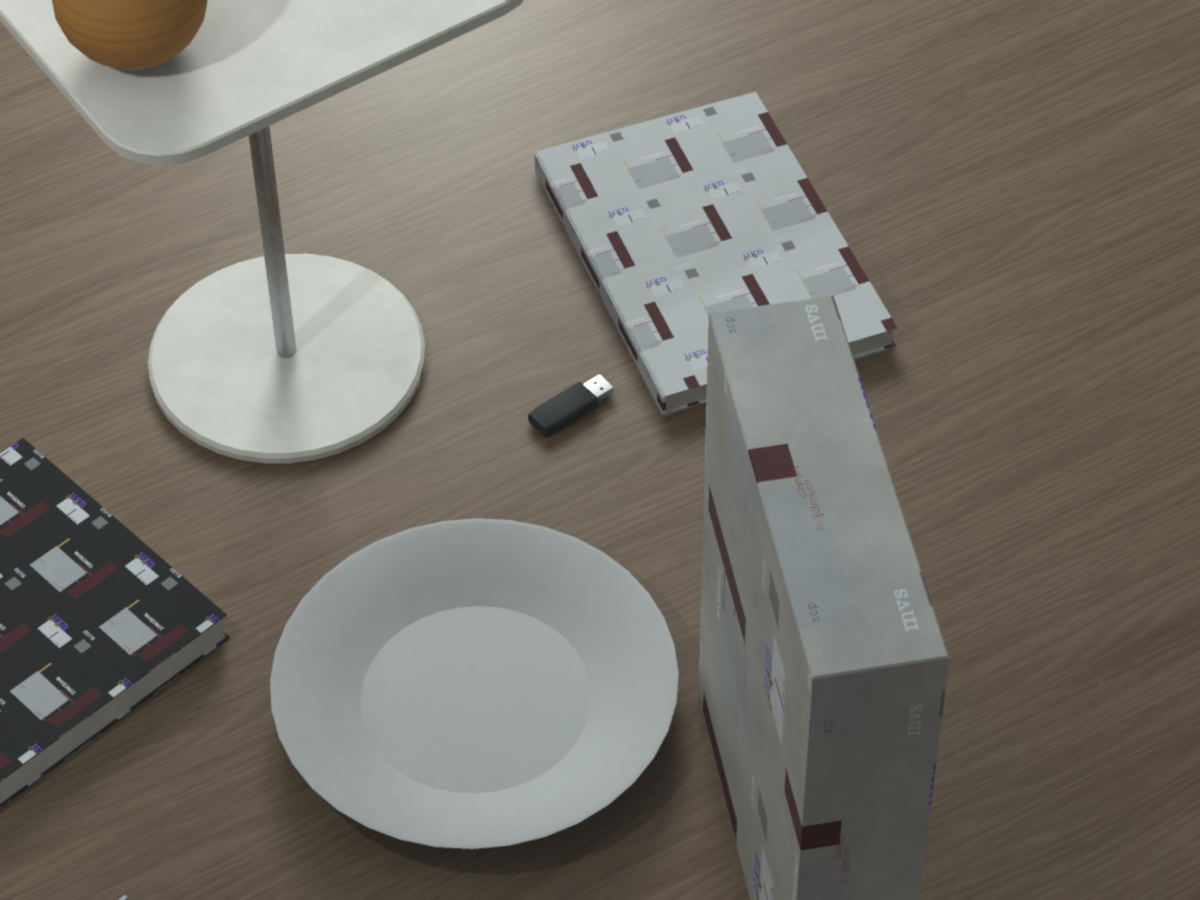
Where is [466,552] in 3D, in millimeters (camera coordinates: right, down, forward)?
(-67, 52, 1599)

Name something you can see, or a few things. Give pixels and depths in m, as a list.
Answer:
- plate [474,683]: 1.560 m
- plug [569,406]: 1.672 m

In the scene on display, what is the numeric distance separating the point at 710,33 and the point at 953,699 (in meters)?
0.496

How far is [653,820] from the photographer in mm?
1512

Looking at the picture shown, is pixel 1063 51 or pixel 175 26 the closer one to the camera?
pixel 175 26

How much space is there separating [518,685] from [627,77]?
1.456 ft

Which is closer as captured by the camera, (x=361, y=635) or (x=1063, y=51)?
(x=361, y=635)

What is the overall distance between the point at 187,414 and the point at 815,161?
392 millimetres

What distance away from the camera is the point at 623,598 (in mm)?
1576

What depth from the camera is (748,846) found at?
1462 millimetres

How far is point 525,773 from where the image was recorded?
1.525 meters

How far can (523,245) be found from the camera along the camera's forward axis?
176.0 centimetres

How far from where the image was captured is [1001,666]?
156.9 centimetres

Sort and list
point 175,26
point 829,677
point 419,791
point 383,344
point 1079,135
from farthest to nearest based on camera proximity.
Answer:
point 1079,135 > point 383,344 > point 419,791 > point 175,26 > point 829,677

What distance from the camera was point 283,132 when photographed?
5.970 feet

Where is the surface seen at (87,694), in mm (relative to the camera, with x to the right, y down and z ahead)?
(-249, 119, 1539)

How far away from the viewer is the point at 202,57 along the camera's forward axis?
1.436 metres

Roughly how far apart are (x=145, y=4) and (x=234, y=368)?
0.341 metres
